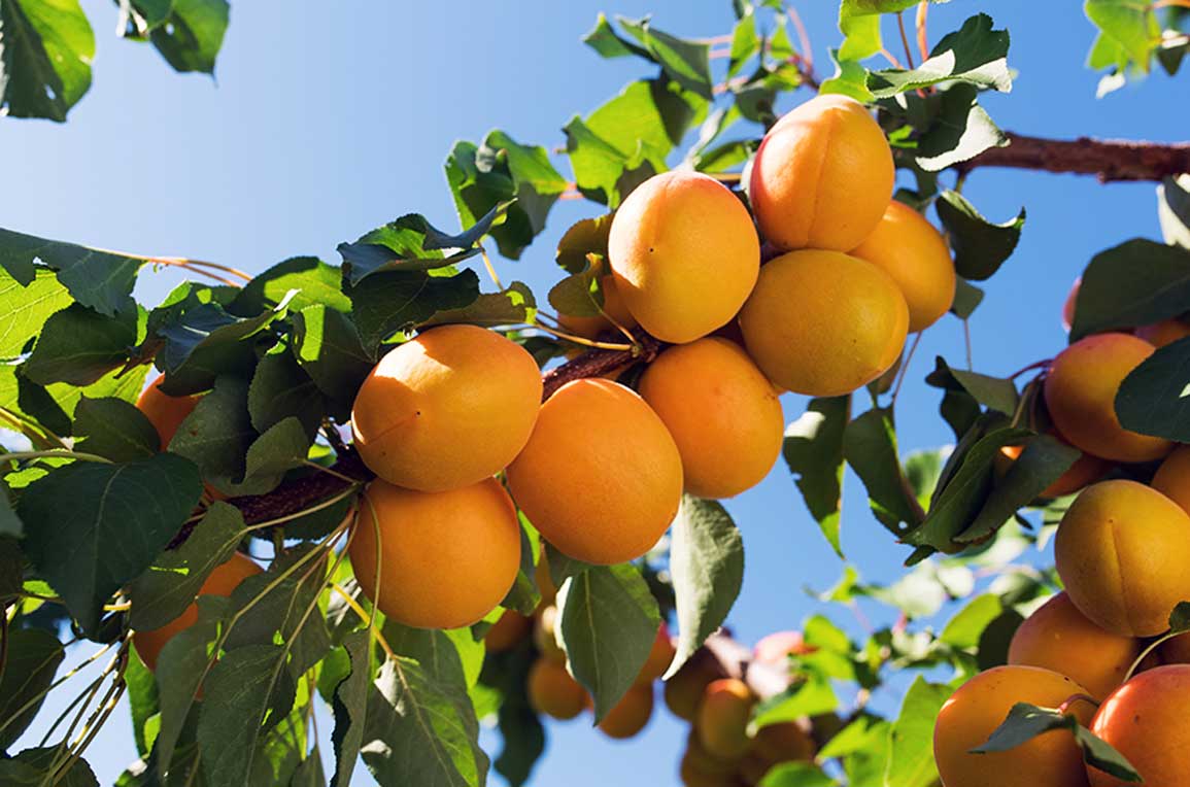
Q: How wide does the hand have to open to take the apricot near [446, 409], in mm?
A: Something like 41 mm.
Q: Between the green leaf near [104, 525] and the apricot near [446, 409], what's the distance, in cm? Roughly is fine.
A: My estimate is 9 cm.
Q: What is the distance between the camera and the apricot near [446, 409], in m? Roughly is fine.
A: About 0.41 m from the camera.
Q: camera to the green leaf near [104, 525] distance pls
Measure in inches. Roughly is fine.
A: It's about 15 in away.
